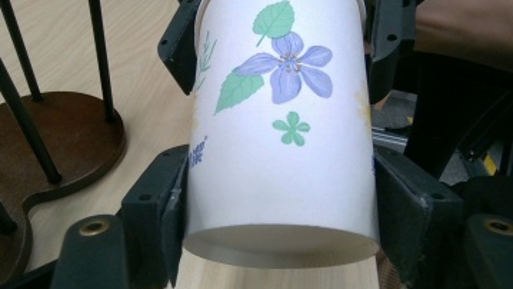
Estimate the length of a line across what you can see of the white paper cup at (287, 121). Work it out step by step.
Real span ≈ 4.5 cm
Edges: (193, 121), (369, 121)
Span in the image = 369 - 193 = 176 px
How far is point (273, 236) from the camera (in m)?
0.072
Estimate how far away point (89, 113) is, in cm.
24.7
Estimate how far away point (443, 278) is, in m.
0.067
